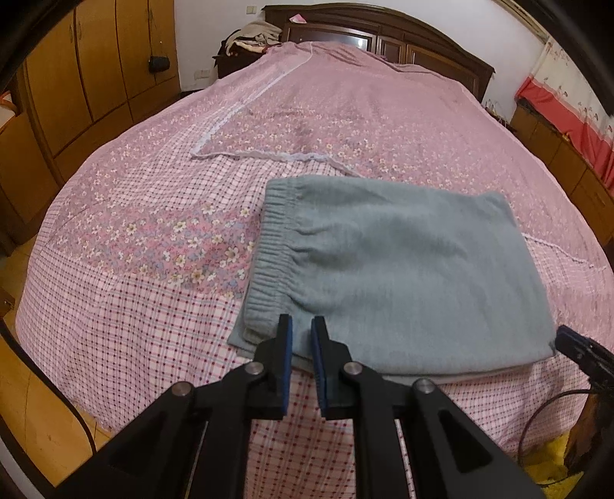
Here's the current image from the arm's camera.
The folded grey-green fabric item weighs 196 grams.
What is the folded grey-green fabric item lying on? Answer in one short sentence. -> It is lying on the pink patterned bedspread.
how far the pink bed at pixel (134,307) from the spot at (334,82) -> About 76.3 centimetres
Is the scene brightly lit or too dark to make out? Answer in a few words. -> Brightly lit
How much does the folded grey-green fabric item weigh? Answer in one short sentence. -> It weighs 196 grams.
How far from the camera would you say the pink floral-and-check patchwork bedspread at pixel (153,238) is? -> About 17.6 centimetres
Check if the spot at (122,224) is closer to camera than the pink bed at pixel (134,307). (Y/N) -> N
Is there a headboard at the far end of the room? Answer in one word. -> Yes
